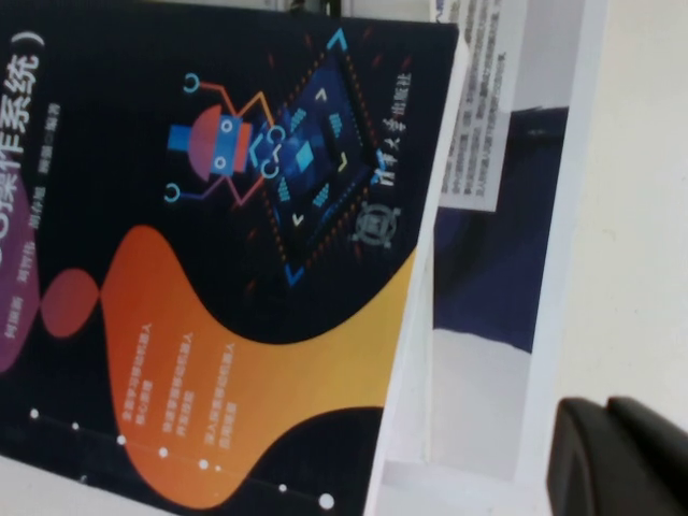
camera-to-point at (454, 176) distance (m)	0.24
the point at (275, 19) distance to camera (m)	0.22
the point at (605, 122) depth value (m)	0.27
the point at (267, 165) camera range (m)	0.22
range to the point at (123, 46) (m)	0.23
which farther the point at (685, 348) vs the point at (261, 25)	point at (685, 348)
